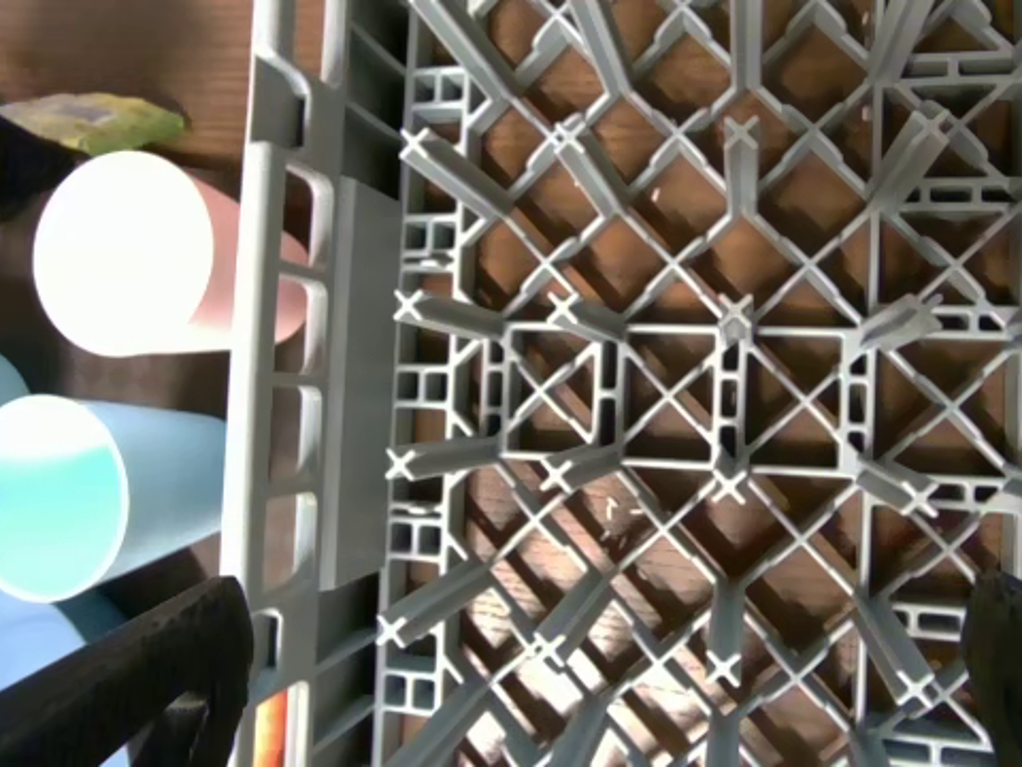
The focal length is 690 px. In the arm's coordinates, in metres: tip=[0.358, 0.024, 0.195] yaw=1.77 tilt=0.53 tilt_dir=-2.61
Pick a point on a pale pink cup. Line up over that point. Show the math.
Pale pink cup: at (135, 246)
Where the gripper would land: (700, 497)
Gap right in the picture: about -0.204 m
Gap up in the picture: about 0.094 m
Picture right, in the arm's axes = (cos(yaw), sin(yaw)) = (cos(1.77), sin(1.77)) = (-0.198, 0.980)
Picture up, in the arm's axes = (-sin(yaw), cos(yaw)) = (-0.980, -0.198)
Move = gap right * picture right + gap up * picture up = -0.204 * (-0.198, 0.980) + 0.094 * (-0.980, -0.198) = (-0.052, -0.219) m
Goal = tip + move = (0.358, 0.024) + (-0.052, -0.219) = (0.306, -0.195) m
Distance to move = sqrt((-0.052)^2 + (-0.219)^2) = 0.225 m
Lined up before the move (within 0.02 m)? 0.225 >= 0.02, so no
